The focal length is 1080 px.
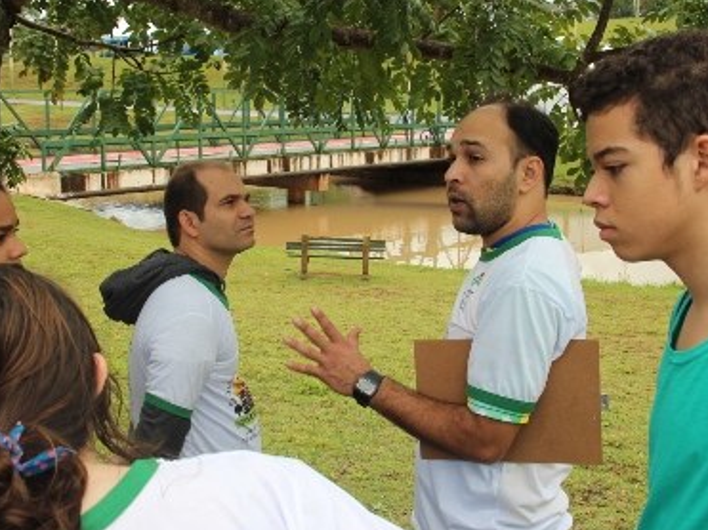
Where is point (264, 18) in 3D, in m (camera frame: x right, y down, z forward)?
(-0.30, -0.81, 3.54)

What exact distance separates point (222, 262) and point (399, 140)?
26.6m

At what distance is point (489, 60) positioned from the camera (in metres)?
3.47

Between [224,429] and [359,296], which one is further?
[359,296]

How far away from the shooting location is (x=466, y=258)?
19273mm

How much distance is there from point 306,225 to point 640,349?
1397cm

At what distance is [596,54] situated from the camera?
11.3 feet

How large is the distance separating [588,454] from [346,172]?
83.9ft

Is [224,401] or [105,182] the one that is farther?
[105,182]

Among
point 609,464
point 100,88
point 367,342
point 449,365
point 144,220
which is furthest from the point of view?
point 144,220

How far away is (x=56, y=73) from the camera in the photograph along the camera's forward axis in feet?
17.2

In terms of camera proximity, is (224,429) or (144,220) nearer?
(224,429)

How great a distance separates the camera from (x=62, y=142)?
62.6 feet

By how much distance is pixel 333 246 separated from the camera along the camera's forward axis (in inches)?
562

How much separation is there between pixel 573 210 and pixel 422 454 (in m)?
22.8

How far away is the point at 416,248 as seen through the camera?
20941 millimetres

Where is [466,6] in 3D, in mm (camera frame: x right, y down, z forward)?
(389, -898, 3779)

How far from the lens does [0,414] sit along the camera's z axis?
1.30 m

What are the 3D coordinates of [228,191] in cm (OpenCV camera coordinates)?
(-36, -21, 304)

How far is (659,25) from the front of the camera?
451cm

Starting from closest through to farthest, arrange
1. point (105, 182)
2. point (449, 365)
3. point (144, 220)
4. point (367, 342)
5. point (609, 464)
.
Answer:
point (449, 365)
point (609, 464)
point (367, 342)
point (105, 182)
point (144, 220)

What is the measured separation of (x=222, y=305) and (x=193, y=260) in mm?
205

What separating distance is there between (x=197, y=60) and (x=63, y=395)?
3603 millimetres
